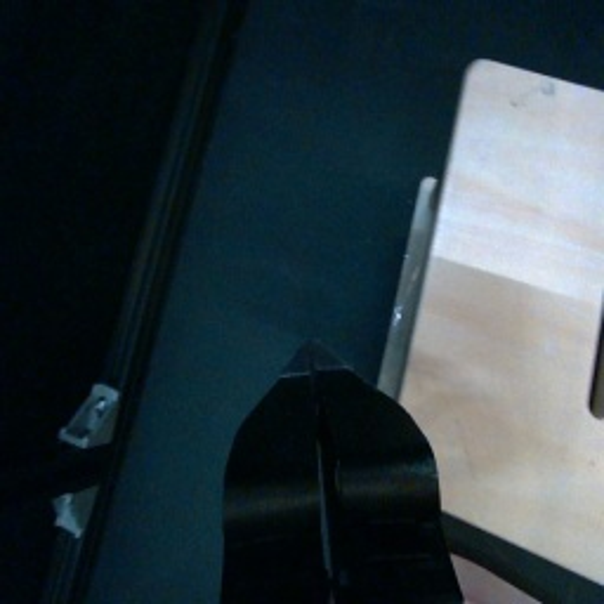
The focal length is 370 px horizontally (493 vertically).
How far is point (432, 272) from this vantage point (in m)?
0.17

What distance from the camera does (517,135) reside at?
0.18m

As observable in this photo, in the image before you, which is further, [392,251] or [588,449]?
[392,251]

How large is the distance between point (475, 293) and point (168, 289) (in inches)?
8.77

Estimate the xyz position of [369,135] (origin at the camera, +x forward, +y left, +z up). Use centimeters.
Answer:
(28.7, -5.1, 9.9)

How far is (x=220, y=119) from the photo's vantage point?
11.97 inches

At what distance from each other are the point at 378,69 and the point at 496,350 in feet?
0.67

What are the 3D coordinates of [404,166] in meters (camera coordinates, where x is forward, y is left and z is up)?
(0.280, -0.077, 0.079)

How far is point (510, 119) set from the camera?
0.18 m

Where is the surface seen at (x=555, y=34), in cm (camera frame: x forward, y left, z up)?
(28.3, -19.5, 15.7)

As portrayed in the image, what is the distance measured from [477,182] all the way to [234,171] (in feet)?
0.61

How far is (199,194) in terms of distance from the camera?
29.9 centimetres

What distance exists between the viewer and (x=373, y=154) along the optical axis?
28.4 cm

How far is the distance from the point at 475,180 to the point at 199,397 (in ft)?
0.70

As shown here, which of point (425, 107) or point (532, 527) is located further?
point (425, 107)

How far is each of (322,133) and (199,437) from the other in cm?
19.9

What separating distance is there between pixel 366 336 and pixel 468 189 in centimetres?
11.7

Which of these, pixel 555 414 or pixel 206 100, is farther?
pixel 206 100

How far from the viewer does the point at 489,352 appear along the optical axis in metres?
0.17

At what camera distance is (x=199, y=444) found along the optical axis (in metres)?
0.28

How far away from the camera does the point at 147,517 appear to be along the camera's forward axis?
0.27 m
